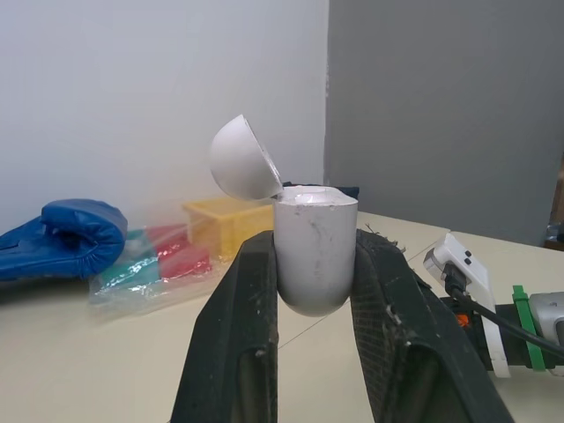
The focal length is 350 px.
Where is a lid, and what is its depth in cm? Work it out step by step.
Location: (243, 169)
Edge pixels: (221, 129), (259, 199)
Size in pixels = sqrt((259 - 221)^2 + (199 - 129)^2) = 80 px
Actual size ≈ 1.9 cm
Depth = focal length * actual size / size in pixels = 350 * 1.9 / 80 = 8.3 cm
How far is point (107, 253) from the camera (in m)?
0.43
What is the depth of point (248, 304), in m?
0.07
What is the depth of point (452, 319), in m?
0.06
